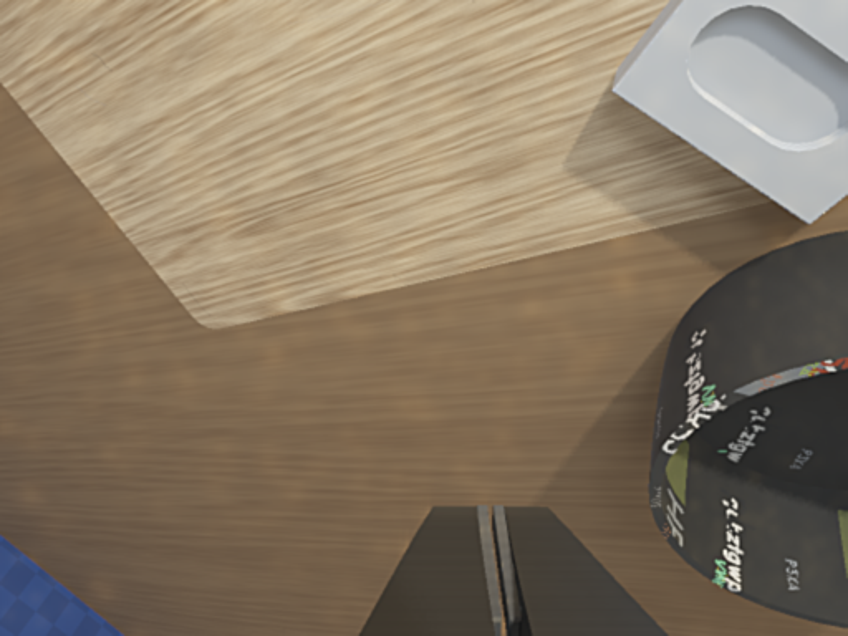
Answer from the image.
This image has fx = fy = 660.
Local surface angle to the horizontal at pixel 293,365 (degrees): 0
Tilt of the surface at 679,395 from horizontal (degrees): 89
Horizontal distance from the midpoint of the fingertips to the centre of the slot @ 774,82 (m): 0.05
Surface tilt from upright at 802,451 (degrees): 90
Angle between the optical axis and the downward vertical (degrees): 45
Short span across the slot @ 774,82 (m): 0.03
